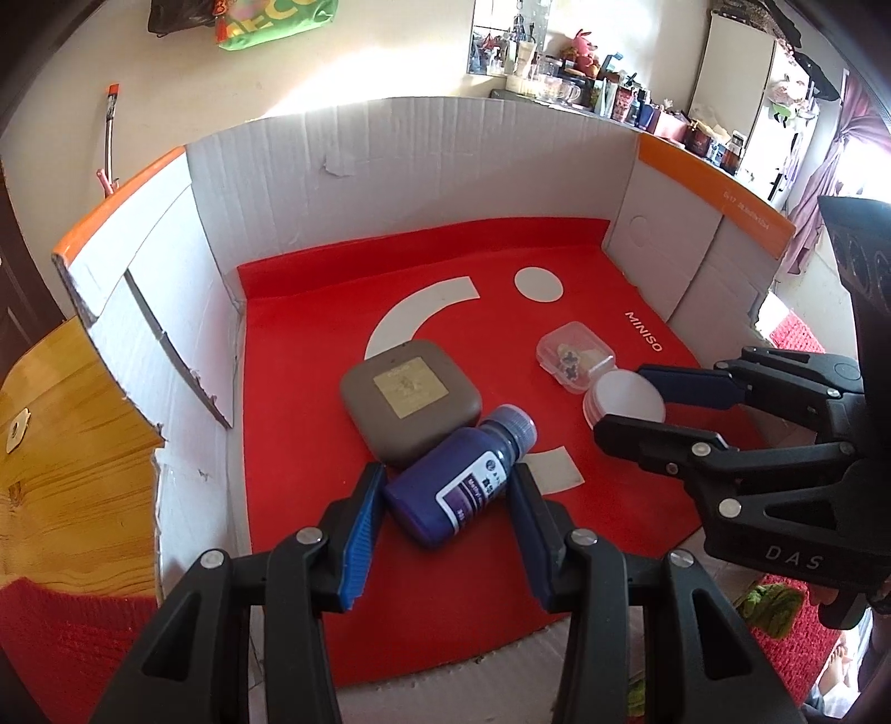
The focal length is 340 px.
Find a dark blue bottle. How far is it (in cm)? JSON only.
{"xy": [437, 496], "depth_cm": 9.9}
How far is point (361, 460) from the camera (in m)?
0.133
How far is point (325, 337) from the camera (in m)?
0.171
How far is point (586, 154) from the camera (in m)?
0.184
